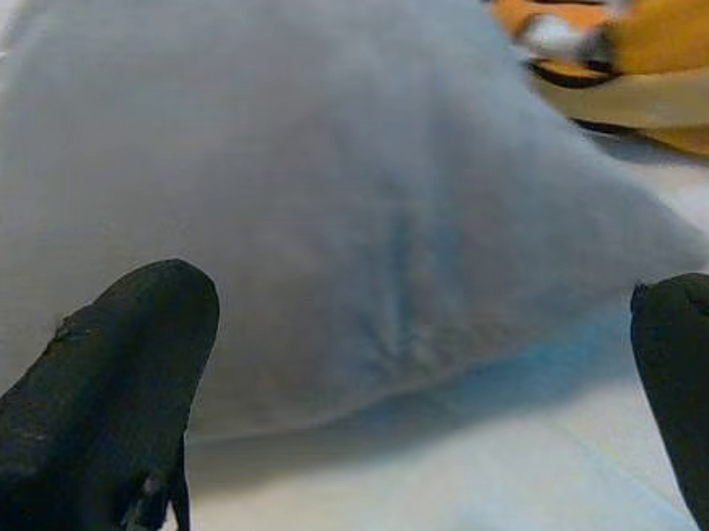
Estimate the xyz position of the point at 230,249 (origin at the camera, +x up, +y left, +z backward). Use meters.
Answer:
(0.004, 0.035, -0.189)

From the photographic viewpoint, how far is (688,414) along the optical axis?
8.4 cm

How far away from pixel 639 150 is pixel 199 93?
21.3 centimetres

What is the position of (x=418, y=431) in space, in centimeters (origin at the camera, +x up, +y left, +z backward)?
(-6.5, -2.5, -26.3)

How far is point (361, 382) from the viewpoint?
8.18 inches

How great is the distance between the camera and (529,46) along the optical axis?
1.164 ft

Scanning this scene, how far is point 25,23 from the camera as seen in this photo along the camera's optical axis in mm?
277

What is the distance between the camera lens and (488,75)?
203mm

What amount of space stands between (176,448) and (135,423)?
19 mm

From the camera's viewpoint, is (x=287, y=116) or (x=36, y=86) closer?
(x=287, y=116)

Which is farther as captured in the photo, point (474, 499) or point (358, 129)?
point (474, 499)

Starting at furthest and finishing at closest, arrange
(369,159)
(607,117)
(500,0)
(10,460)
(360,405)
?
(500,0) → (607,117) → (360,405) → (369,159) → (10,460)

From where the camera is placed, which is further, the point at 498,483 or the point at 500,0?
the point at 500,0

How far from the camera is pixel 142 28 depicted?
0.742 ft

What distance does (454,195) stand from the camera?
7.43 inches

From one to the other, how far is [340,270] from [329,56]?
0.063 metres

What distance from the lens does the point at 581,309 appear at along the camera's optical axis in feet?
0.667

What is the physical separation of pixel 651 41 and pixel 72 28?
226 mm

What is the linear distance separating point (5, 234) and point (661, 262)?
0.205 metres

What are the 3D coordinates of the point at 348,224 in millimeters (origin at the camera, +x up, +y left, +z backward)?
(11, 1, -187)

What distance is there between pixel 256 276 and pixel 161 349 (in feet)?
0.347

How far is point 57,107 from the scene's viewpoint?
0.753 ft

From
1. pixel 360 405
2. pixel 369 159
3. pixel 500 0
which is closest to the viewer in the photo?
pixel 369 159
